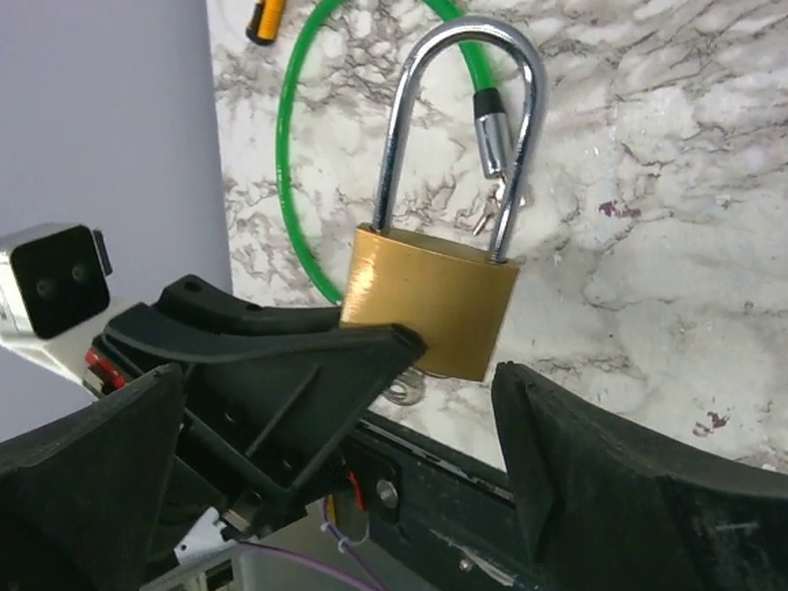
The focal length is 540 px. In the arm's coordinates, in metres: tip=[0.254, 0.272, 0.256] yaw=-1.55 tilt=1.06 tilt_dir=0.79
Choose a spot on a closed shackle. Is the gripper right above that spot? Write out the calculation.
Closed shackle: pixel (474, 29)
Spot straight below the gripper: (473, 342)
Offset right in the picture ≈ 0.008 m
Offset up in the picture ≈ 0.096 m
Picture right, in the arm's axes = (cos(yaw), sin(yaw)) = (cos(-1.55), sin(-1.55)) = (0.021, -1.000)
Picture up, in the arm's axes = (-sin(yaw), cos(yaw)) = (1.000, 0.021)
Move = offset right × picture right + offset up × picture up = 0.008 × (0.021, -1.000) + 0.096 × (1.000, 0.021) = (0.096, -0.006) m
Goal = tip + move = (0.254, 0.272) + (0.096, -0.006) = (0.350, 0.266) m
Length of the move = √(0.096² + (-0.006)²) = 0.096 m
Lined up (within 0.02 m)? 0.096 ≥ 0.02, so no
